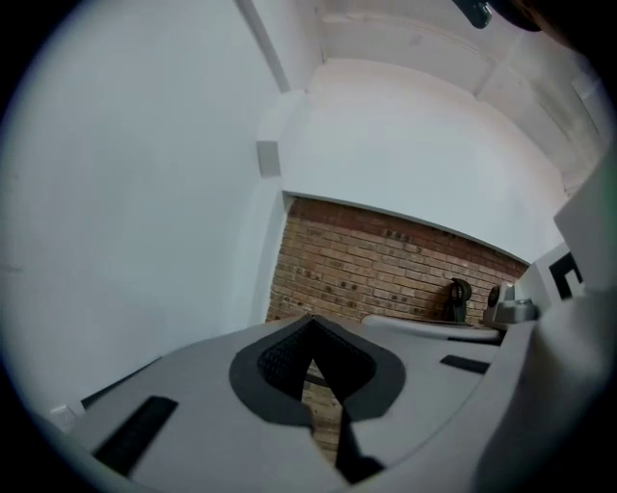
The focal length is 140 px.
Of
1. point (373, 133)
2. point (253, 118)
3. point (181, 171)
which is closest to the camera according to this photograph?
point (181, 171)

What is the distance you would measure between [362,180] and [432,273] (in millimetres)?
778

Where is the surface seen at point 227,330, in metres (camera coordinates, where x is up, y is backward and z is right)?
(-0.606, -0.851, -0.574)

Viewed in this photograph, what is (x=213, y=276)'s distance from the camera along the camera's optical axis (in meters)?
0.69

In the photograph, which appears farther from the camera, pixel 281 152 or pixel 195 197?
pixel 281 152

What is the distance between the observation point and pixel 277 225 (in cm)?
93.4

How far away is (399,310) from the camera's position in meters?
0.84

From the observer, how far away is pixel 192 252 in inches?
21.06

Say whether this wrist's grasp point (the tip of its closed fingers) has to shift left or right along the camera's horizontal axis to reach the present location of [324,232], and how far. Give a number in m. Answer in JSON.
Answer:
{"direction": "right", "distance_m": 0.097}

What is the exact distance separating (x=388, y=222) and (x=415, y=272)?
0.38 metres

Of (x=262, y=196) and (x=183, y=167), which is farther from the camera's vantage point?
(x=262, y=196)

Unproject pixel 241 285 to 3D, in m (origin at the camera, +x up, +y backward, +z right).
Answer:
(-0.256, -0.842, -0.422)

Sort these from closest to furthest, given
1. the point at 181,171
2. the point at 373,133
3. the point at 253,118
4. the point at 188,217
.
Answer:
the point at 181,171 → the point at 188,217 → the point at 253,118 → the point at 373,133

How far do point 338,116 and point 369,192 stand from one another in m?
0.62

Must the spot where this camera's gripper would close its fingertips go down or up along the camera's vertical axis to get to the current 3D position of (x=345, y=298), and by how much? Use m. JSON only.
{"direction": "down", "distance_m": 0.312}

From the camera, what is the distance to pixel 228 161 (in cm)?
59.3

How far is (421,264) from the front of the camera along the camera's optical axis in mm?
818

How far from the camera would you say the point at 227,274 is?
78.5 centimetres

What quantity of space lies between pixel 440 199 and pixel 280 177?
1.00 meters

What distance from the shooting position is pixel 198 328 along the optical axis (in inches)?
23.73

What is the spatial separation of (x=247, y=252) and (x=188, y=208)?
432 millimetres

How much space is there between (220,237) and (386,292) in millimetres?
1046

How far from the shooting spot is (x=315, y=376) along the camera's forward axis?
922mm

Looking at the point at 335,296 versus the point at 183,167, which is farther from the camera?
the point at 335,296

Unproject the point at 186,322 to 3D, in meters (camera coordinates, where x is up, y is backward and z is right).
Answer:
(-0.378, -0.531, -0.595)

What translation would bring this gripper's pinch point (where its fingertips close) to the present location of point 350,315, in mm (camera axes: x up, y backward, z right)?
(-429, -800, 275)

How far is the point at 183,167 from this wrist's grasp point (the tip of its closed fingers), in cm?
64.9
